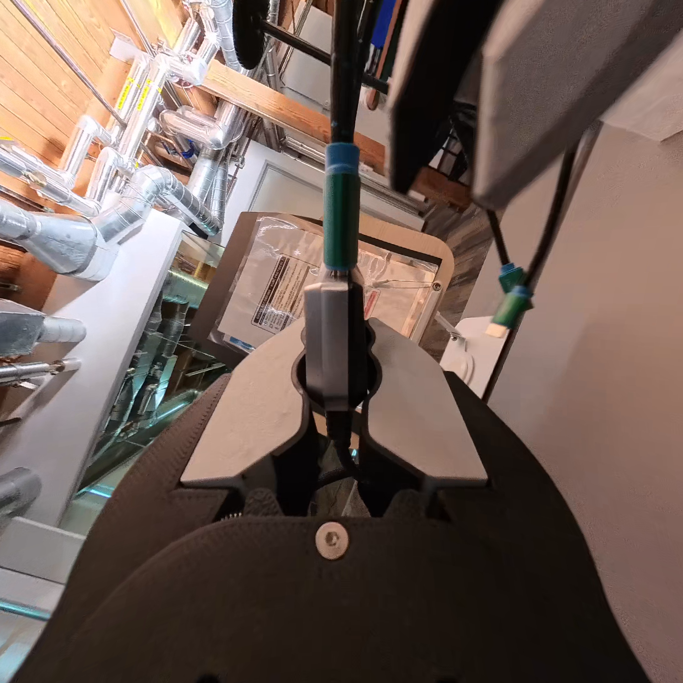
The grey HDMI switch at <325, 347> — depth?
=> Roughly 8.2 cm.
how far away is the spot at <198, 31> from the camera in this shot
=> About 239.5 cm from the camera.
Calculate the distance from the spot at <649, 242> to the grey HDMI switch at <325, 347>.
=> That's roughly 39.1 cm.
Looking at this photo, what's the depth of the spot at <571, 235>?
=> 39.4 cm.
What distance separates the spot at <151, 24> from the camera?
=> 217.3 cm or so.
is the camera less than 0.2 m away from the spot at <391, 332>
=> Yes
